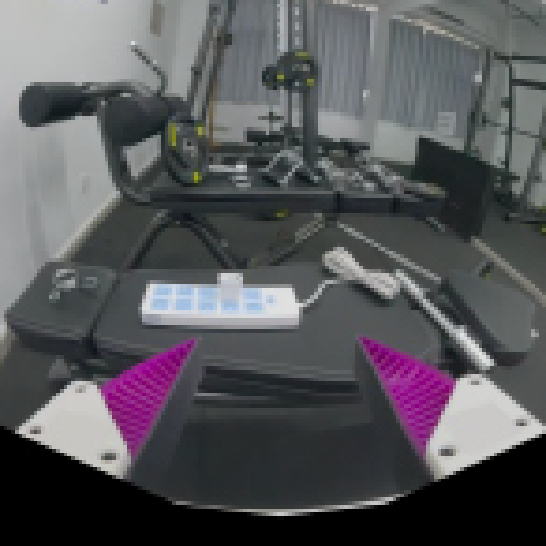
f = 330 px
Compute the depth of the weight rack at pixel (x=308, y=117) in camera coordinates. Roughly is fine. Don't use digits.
two hundred twenty-four centimetres
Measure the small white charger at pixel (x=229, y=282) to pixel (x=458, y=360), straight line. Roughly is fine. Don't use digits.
fifty-five centimetres
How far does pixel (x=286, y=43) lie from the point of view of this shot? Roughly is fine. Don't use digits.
three hundred nineteen centimetres
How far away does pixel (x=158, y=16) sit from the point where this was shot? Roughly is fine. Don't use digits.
two hundred twenty-two centimetres
